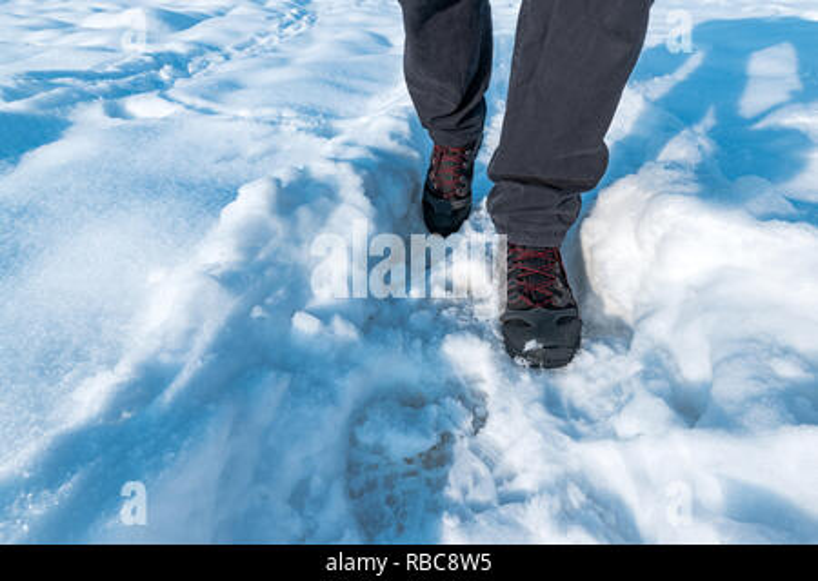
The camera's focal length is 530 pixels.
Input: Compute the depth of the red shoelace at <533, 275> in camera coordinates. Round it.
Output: Approximately 76 centimeters
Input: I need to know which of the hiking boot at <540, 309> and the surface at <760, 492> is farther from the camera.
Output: The hiking boot at <540, 309>
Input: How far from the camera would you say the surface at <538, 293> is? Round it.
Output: Approximately 75 centimeters
